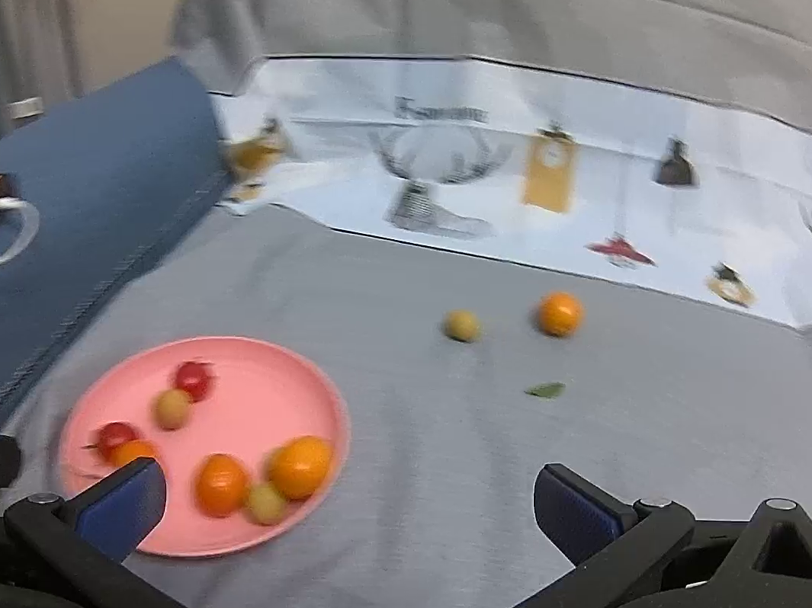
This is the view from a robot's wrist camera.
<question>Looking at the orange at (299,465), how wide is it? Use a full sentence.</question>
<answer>The real-world width of the orange at (299,465) is close to 4.1 centimetres.</answer>
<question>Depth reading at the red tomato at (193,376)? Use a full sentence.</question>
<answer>The distance between the lens and the red tomato at (193,376) is 41.7 centimetres.</answer>
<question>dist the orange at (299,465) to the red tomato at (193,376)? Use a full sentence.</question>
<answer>The real-world distance between the orange at (299,465) and the red tomato at (193,376) is approximately 13.3 centimetres.</answer>
